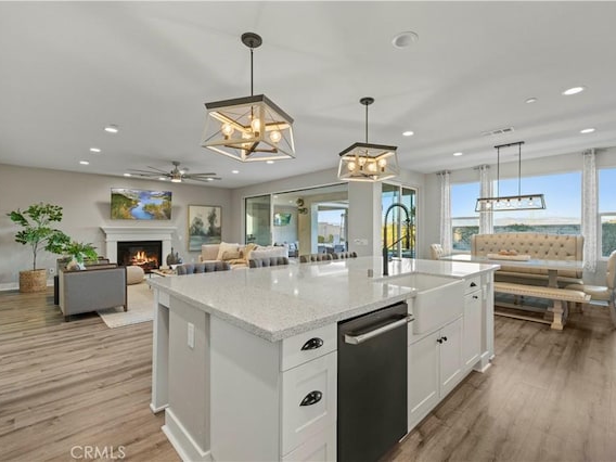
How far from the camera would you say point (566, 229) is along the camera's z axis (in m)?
5.20

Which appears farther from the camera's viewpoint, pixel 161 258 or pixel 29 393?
pixel 161 258

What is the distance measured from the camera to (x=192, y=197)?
9.05 metres

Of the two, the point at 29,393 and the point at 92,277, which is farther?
the point at 92,277

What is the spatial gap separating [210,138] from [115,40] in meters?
1.01

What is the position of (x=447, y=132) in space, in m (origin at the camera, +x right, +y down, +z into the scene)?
(1.97, -1.38, 3.99)

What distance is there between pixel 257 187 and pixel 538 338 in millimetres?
7415

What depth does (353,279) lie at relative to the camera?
2110 millimetres

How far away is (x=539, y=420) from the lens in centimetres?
190

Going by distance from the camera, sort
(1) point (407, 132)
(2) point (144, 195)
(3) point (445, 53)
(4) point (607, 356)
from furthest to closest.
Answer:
(2) point (144, 195), (1) point (407, 132), (4) point (607, 356), (3) point (445, 53)

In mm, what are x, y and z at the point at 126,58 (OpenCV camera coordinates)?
(-1415, -1354, 2358)

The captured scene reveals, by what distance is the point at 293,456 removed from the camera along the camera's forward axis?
111 cm

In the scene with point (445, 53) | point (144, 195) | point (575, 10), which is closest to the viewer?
point (575, 10)

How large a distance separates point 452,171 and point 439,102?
4.08 m

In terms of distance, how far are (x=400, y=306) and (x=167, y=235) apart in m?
8.07

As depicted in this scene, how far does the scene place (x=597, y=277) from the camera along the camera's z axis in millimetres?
4752

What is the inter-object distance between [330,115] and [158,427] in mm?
3263

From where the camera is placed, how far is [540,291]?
3843 mm

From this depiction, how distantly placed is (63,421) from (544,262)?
5.65 m

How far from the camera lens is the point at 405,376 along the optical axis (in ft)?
5.32

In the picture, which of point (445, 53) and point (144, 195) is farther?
point (144, 195)

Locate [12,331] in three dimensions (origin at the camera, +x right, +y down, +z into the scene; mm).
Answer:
(-3618, 1232, 3776)

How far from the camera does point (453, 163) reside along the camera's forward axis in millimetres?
5879
